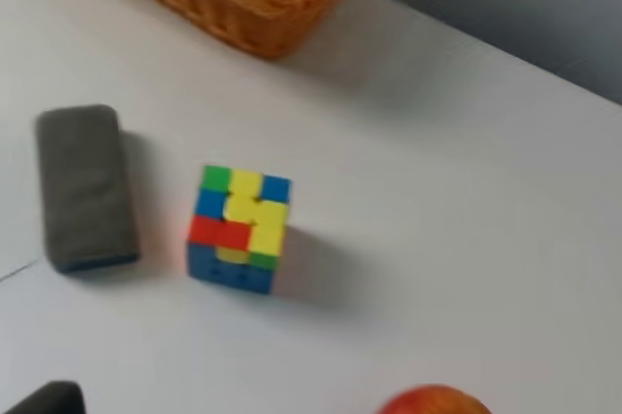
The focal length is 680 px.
[request] Rotate the picture so its right edge becomes the top. Is the block at [82, 186] now below or above the cube at [240, 228]?
[reply] Below
[request] In a per-half count of items, which half's total, left or right, does the block at [82, 186] not add to?
[reply] Right
